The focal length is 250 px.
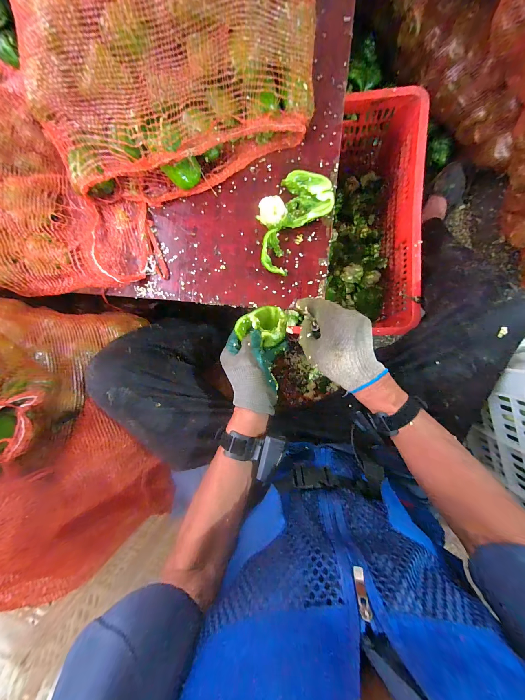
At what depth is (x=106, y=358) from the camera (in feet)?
1.373

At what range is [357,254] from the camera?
0.725m

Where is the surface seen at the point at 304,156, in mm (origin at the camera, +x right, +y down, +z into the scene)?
(81, -377, 492)

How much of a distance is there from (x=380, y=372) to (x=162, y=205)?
52.8 centimetres

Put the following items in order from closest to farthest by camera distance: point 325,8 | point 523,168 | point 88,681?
1. point 88,681
2. point 325,8
3. point 523,168

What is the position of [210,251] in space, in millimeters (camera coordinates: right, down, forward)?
(-106, -202, 518)

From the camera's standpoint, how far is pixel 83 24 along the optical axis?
1.235 feet

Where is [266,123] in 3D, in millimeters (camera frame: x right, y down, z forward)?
(7, -407, 453)

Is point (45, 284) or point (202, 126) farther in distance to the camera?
point (45, 284)

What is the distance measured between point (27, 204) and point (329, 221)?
1.891 ft

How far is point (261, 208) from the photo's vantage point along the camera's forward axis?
46.1 cm

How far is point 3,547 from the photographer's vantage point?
403 millimetres

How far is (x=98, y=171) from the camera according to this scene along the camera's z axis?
472 mm

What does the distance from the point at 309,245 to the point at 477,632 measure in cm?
51.9

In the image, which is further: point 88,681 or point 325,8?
point 325,8

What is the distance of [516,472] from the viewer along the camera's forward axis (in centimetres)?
40.6

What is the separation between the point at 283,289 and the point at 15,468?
56.0 cm

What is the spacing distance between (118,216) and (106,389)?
37.0 cm

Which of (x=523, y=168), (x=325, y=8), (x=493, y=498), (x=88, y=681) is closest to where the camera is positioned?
(x=88, y=681)

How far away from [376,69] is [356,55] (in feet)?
0.221

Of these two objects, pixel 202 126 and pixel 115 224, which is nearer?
pixel 202 126

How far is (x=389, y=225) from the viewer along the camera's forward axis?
67.7 centimetres

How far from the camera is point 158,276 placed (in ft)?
1.746
